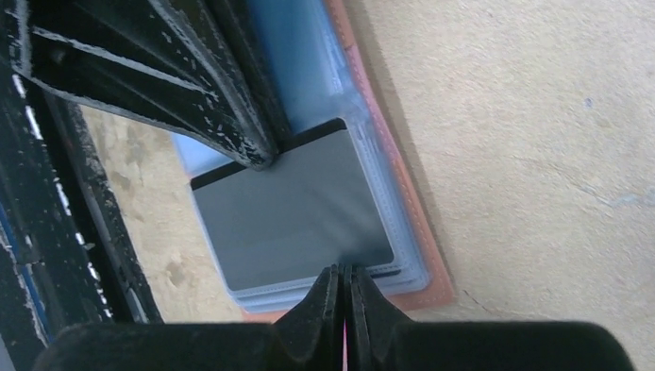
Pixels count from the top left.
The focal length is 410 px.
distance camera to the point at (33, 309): 10.6 inches
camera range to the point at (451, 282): 6.2 inches
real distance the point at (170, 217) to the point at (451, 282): 5.6 inches
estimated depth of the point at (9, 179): 10.1 inches
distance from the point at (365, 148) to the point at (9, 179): 9.2 inches
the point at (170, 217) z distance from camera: 8.4 inches
